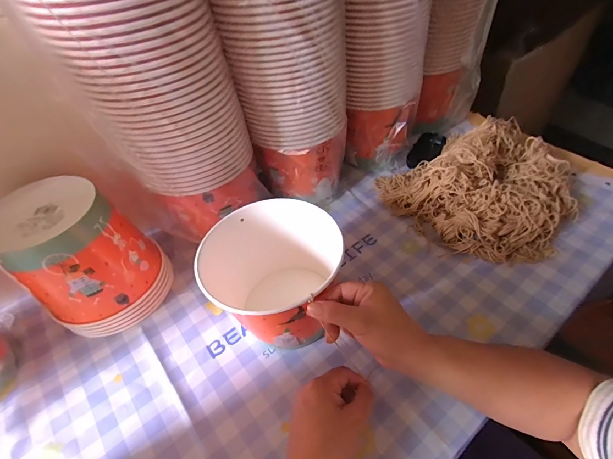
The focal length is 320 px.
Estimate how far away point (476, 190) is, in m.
0.50
